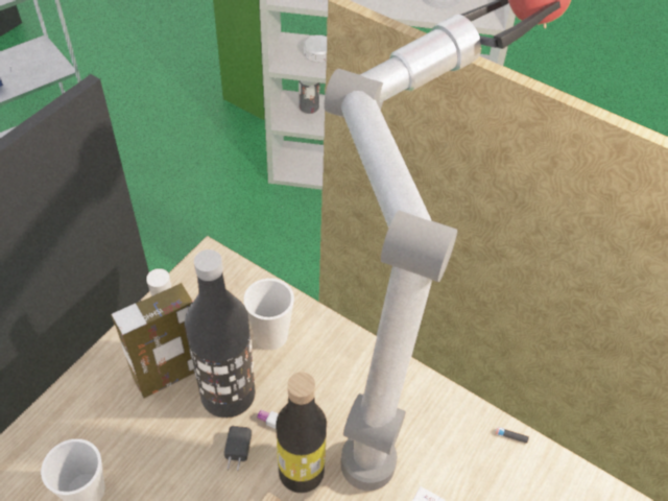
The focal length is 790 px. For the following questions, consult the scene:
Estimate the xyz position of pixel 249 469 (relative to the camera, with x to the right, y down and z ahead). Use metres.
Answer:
(-0.109, 0.284, 1.025)

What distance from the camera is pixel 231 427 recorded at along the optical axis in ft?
3.401

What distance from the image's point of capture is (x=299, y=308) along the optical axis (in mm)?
1183

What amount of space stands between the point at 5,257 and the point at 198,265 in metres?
0.465

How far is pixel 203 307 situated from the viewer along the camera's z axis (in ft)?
2.955

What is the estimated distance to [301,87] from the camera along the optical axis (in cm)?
235.1

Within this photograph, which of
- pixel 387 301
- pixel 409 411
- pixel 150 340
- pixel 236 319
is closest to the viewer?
pixel 387 301

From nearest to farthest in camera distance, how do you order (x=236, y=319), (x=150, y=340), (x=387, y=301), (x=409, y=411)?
(x=387, y=301) < (x=236, y=319) < (x=150, y=340) < (x=409, y=411)

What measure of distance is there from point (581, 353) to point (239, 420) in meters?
0.705

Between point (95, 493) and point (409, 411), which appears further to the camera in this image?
point (409, 411)

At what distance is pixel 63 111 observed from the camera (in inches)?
44.33

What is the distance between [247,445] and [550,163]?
61.3cm

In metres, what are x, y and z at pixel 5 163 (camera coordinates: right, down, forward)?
(-0.449, -0.119, 1.080)

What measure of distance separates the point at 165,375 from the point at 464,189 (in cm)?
60.0

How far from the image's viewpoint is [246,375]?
101.2 cm

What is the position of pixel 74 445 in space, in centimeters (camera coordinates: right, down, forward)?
(-31.6, 23.7, 96.4)

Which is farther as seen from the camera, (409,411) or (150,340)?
(409,411)

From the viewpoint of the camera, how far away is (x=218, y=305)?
2.947ft

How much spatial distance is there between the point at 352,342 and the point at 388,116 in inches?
16.47

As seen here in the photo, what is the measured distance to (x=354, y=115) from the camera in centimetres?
91.5

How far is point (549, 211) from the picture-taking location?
1272 millimetres

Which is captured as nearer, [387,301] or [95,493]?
[387,301]

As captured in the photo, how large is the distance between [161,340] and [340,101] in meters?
0.376
